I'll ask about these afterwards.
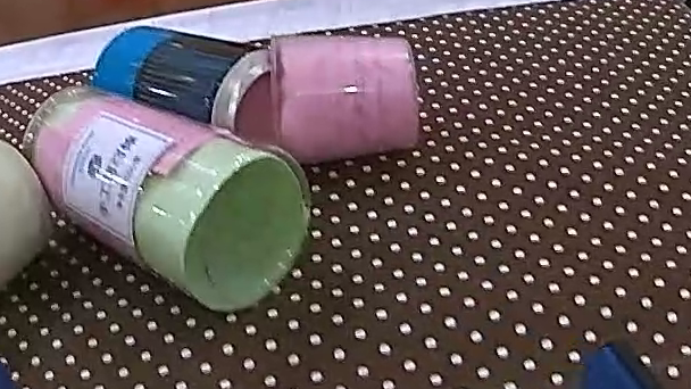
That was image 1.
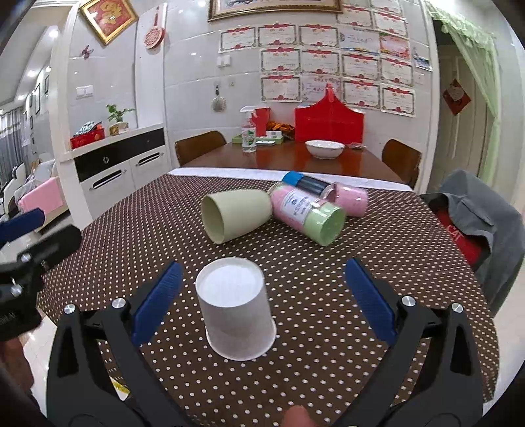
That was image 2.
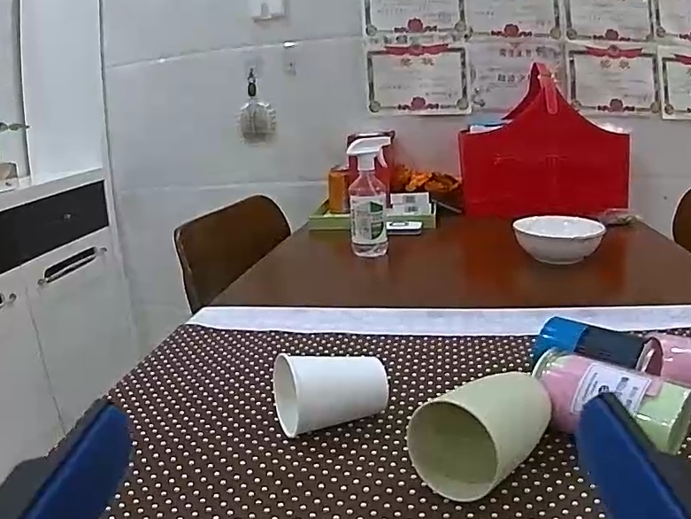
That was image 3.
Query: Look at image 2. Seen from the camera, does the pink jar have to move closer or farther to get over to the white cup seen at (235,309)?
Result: closer
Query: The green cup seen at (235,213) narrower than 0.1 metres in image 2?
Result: yep
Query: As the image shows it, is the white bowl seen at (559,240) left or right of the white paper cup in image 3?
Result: right
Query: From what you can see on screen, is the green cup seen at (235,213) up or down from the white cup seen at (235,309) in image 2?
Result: up
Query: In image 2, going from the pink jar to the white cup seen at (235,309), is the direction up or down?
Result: down
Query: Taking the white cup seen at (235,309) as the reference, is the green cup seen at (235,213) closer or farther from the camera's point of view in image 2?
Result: farther
